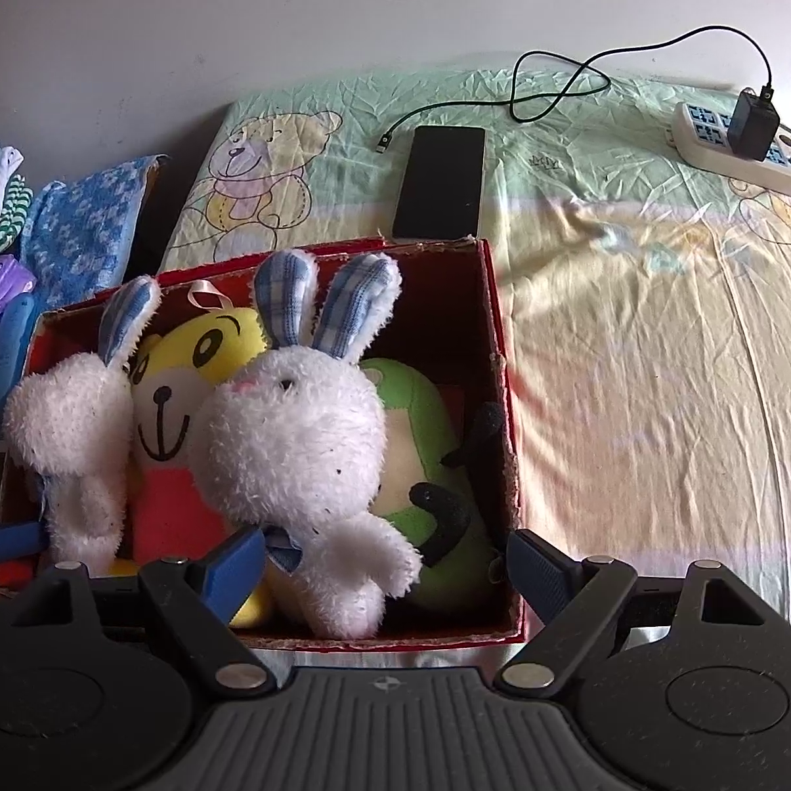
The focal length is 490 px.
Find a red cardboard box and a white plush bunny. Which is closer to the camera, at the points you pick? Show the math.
Red cardboard box: at (446, 329), depth ≈ 30.0 cm
White plush bunny: at (289, 442), depth ≈ 15.7 cm
Depths: 15.7 < 30.0
Closer to the camera: white plush bunny
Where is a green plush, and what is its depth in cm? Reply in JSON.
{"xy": [420, 436], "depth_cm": 21.9}
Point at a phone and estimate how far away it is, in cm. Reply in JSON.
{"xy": [438, 205], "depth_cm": 40.3}
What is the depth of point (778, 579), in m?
0.260
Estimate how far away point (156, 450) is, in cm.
23.2
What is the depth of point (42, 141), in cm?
55.4
